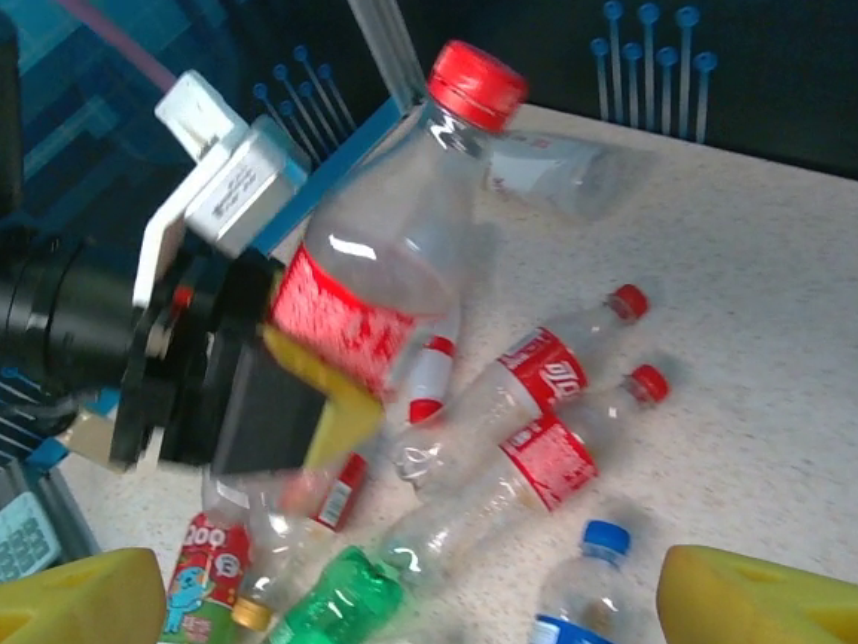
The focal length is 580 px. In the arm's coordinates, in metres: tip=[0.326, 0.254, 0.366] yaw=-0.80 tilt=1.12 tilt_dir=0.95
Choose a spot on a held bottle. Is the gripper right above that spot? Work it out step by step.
Held bottle: pixel (371, 283)
Spot straight below the gripper: below the image
Offset right in the image ≈ -0.031 m
Offset up in the image ≈ 0.116 m
Image right, in the arm's axes = (cos(yaw), sin(yaw)) = (cos(-0.80), sin(-0.80)) = (0.697, -0.717)
Image up, in the arm's axes = (-sin(yaw), cos(yaw)) = (0.717, 0.697)
Move = offset right * image right + offset up * image up = -0.031 * (0.697, -0.717) + 0.116 * (0.717, 0.697) = (0.062, 0.103) m
New position = tip + move = (0.326, 0.254) + (0.062, 0.103) = (0.388, 0.357) m
Distance to move = sqrt(0.062^2 + 0.103^2) = 0.120 m
Lined up (within 0.02 m)? 0.120 >= 0.02, so no
